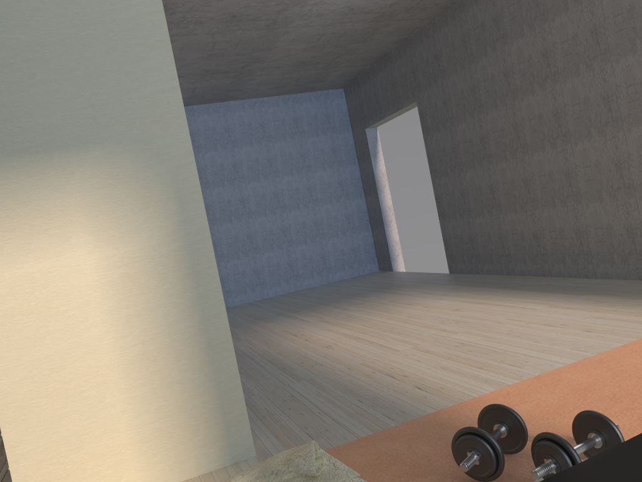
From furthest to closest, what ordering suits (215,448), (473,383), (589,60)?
1. (589,60)
2. (473,383)
3. (215,448)

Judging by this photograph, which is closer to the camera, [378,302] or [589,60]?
[589,60]

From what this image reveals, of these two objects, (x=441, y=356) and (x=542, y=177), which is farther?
(x=542, y=177)

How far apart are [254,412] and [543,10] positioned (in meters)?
3.85

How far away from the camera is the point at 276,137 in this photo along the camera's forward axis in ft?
25.8

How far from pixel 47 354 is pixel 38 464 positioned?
403 millimetres

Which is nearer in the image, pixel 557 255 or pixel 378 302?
pixel 557 255

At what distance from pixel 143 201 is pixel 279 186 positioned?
224 inches

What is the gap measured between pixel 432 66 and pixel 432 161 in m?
1.06

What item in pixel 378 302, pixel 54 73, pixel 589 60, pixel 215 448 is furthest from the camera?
pixel 378 302

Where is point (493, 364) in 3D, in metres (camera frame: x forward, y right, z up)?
(2.90, 0.90, -0.64)

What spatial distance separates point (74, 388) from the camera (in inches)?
82.5

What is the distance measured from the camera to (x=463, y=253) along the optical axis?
246 inches

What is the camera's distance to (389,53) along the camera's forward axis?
6846 mm

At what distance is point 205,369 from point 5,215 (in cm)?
95

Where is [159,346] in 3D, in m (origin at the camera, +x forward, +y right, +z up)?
(2.21, -0.64, -0.42)

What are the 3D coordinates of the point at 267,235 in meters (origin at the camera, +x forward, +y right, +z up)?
(7.78, -0.75, 0.07)

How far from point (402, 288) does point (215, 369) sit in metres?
4.09

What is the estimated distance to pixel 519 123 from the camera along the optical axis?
5020mm

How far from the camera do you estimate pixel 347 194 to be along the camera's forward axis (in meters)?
8.22

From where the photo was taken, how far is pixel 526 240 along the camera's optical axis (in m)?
5.23

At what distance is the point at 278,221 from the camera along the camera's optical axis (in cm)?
785

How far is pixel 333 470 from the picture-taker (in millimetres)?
1679
